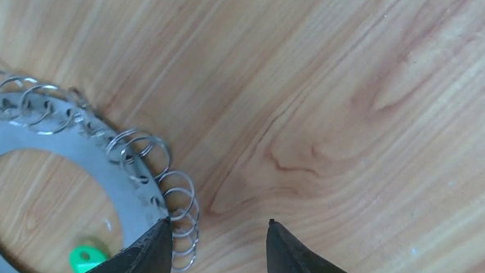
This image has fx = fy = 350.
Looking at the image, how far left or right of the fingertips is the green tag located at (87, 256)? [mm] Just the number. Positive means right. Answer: -73
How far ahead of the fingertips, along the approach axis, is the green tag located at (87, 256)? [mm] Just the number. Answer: 11
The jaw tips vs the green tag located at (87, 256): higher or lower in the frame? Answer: higher
